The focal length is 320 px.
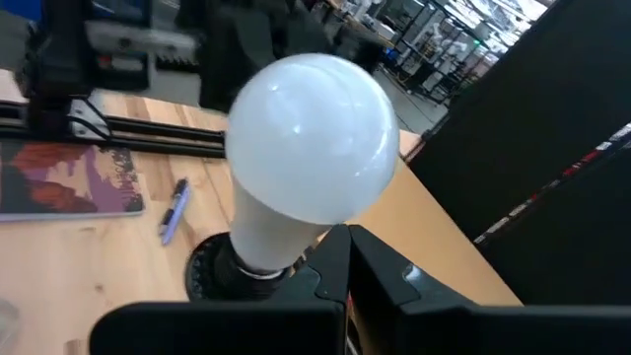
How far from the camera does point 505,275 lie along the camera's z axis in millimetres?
1097

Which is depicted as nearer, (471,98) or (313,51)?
(313,51)

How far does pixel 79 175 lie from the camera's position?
0.503 meters

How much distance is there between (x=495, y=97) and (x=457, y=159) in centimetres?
26.4

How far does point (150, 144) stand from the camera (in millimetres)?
619

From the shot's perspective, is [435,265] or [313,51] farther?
[435,265]

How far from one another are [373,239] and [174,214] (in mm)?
524

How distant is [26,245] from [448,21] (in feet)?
19.144

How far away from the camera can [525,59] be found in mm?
1126

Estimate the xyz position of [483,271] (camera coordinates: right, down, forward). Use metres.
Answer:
(0.554, 0.310, 1.060)

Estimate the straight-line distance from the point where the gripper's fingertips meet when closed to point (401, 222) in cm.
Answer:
92.3

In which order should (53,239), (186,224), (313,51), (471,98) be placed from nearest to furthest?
1. (313,51)
2. (53,239)
3. (186,224)
4. (471,98)

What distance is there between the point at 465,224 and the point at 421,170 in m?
0.292

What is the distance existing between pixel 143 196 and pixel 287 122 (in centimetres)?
54.3

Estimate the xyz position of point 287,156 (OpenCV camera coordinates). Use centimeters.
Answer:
(-0.8, -0.6, 8.7)

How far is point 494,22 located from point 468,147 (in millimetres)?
4648

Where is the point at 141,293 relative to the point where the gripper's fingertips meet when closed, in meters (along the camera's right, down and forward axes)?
(-0.253, 0.139, 0.328)

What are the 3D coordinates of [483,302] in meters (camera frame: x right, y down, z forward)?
(0.483, 0.359, 0.924)

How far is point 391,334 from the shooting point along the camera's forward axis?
63mm

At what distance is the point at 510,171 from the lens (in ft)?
3.693

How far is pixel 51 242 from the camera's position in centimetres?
42.0

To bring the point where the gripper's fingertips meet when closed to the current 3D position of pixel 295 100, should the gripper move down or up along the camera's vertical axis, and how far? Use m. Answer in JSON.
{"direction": "up", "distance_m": 0.041}

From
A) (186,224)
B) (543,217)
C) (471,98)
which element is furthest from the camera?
(471,98)

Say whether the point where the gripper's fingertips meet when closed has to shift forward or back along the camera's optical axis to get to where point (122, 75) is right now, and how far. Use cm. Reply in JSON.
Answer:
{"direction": "forward", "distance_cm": 6.2}

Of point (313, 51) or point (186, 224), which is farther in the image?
point (186, 224)

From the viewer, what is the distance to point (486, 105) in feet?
3.968

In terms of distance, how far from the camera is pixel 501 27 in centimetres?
469.7
